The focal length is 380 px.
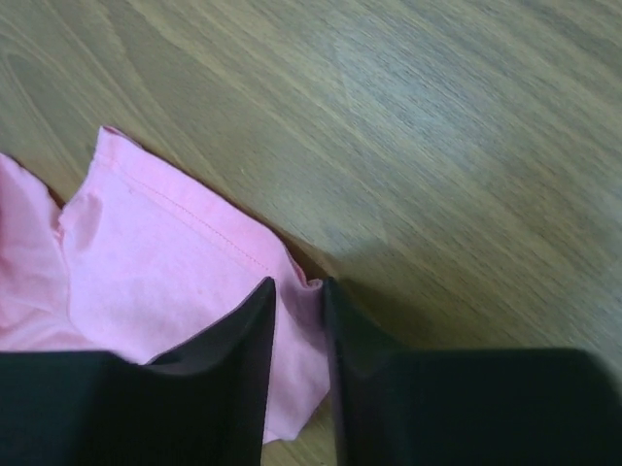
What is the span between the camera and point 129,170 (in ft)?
0.636

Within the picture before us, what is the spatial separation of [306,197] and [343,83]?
4.5 cm

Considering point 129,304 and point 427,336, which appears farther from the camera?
point 129,304

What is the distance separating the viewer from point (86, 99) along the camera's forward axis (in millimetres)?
210

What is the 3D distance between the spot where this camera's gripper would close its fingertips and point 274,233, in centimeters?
2.6

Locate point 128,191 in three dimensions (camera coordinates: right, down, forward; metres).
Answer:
(-0.096, -0.023, 0.197)

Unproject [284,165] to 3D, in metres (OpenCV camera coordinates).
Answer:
(-0.012, -0.028, 0.155)

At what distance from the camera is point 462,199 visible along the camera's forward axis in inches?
4.91

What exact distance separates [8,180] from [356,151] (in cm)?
25.2

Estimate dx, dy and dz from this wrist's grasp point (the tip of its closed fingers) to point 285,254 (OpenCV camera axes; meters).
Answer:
(-0.006, -0.012, 0.008)

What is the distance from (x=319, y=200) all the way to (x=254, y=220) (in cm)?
3.1

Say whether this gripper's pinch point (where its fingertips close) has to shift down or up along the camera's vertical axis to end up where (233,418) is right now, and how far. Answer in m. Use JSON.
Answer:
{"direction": "down", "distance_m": 0.017}

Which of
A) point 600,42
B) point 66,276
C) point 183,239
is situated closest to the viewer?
point 600,42

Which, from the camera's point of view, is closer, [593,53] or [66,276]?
[593,53]

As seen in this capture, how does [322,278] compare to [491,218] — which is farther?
[322,278]

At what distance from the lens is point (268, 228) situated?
0.530 feet

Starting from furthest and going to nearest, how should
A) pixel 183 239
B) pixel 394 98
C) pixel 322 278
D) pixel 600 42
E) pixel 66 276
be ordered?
1. pixel 66 276
2. pixel 183 239
3. pixel 322 278
4. pixel 394 98
5. pixel 600 42

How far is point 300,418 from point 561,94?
0.148 meters

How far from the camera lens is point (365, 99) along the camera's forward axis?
0.135 m

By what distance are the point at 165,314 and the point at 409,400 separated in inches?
6.93

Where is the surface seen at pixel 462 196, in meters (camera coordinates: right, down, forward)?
(0.049, -0.013, 0.125)

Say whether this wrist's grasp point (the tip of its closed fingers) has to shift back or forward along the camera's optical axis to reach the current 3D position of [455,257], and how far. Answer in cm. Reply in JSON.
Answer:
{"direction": "back", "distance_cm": 2.1}

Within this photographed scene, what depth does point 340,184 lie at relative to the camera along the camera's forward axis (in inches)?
5.70

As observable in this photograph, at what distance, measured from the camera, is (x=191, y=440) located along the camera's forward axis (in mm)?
59

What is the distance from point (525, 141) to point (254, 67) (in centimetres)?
10.5

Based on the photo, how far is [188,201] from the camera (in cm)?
18.1

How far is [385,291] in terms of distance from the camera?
0.142 m
